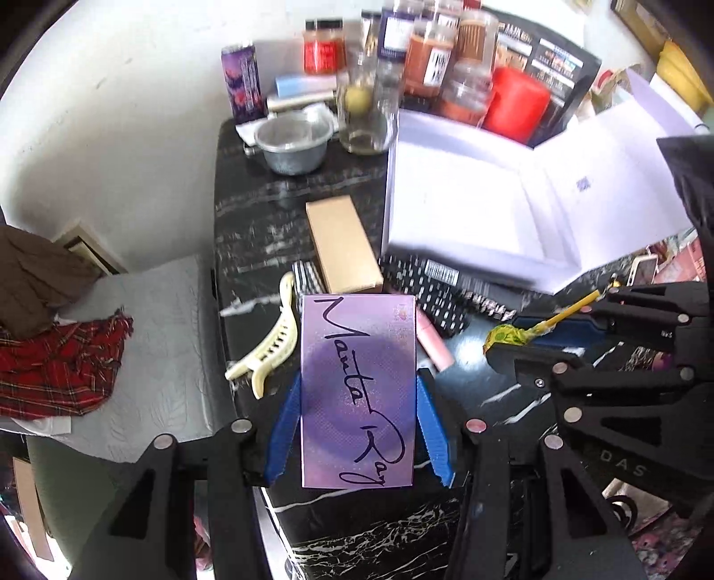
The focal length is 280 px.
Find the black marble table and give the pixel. (250, 232)
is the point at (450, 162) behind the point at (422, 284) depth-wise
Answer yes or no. yes
